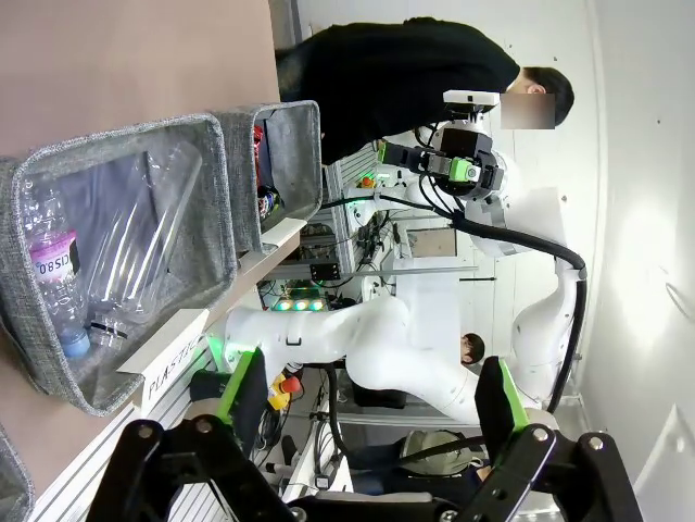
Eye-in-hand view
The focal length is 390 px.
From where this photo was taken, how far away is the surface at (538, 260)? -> 3659 millimetres
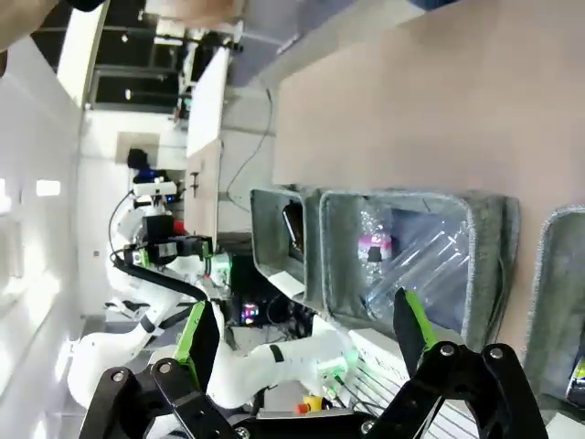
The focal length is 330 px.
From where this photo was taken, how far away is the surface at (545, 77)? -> 283 millimetres
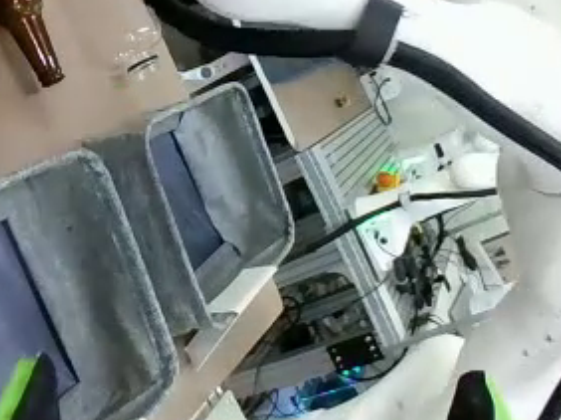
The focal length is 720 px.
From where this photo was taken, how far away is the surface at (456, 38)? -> 464 millimetres
